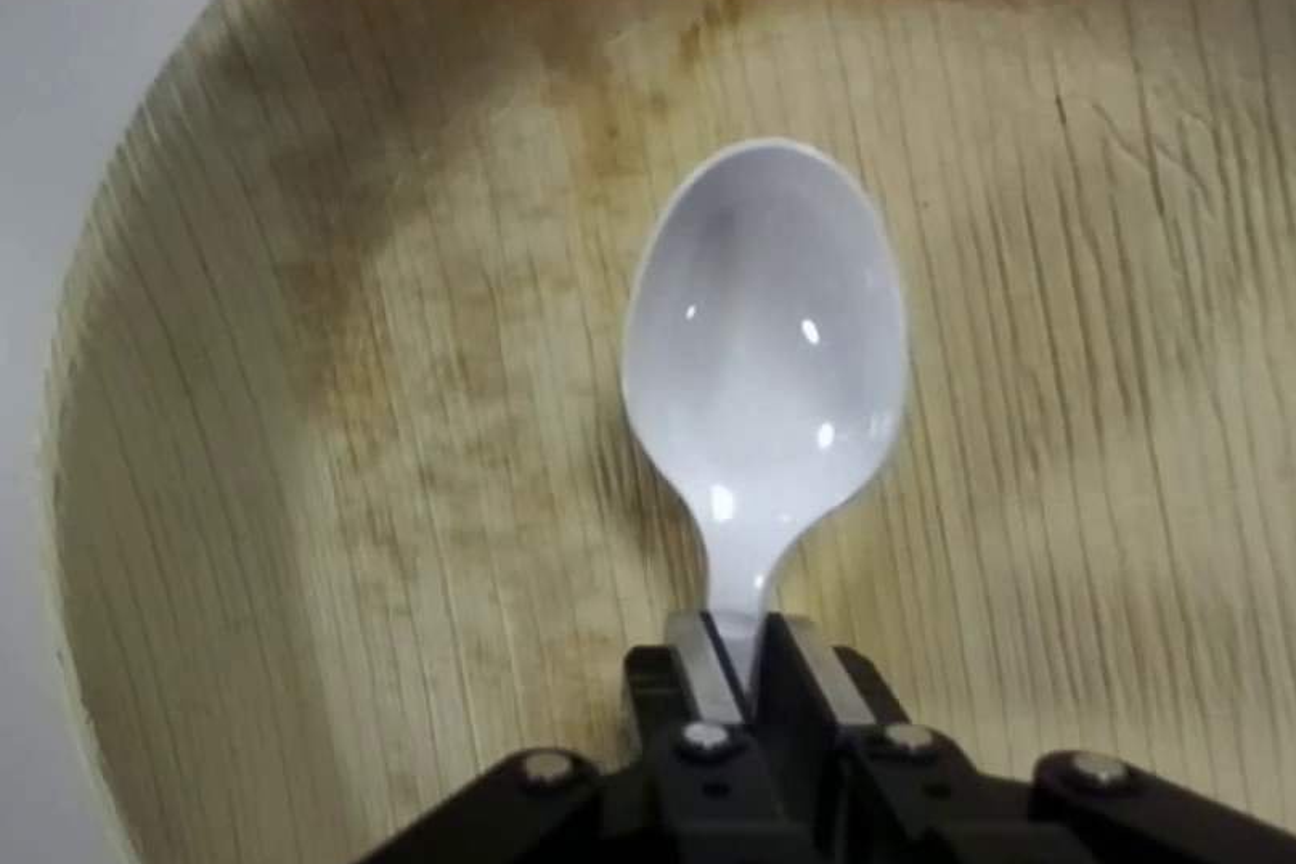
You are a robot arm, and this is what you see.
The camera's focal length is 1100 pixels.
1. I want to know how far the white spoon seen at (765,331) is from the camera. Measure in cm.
16.7 centimeters, roughly.
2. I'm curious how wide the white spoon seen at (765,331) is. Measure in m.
That'd be about 0.041 meters.
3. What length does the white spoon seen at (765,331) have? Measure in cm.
6.9 centimeters end to end.
